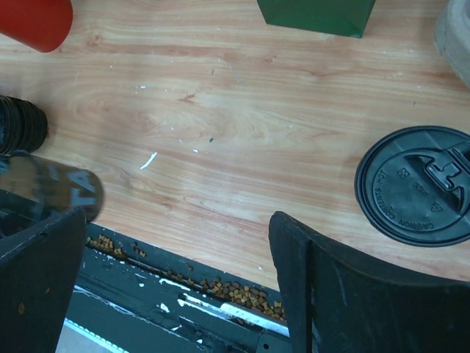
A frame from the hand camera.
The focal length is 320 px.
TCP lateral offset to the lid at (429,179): 17.6 centimetres right
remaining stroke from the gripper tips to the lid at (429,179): 5.8 centimetres
